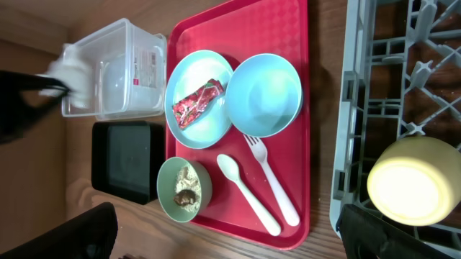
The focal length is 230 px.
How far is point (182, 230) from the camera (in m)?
0.481
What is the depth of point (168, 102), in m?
0.494
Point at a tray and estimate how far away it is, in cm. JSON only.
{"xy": [243, 29], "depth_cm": 40.6}
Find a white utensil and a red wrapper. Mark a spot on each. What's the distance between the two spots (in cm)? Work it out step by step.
White utensil: at (227, 165), depth: about 40.5 cm
Red wrapper: at (189, 108), depth: about 46.0 cm
Offset in the image plane: about 12.8 cm
Depth offset = 46.0 - 40.5 = 5.5 cm
Total distance = sqrt(offset in the image plane^2 + depth offset^2) = sqrt(12.8^2 + 5.5^2) = 13.9 cm
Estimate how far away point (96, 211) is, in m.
0.081
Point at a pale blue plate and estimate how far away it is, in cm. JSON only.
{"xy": [204, 65], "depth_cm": 44.9}
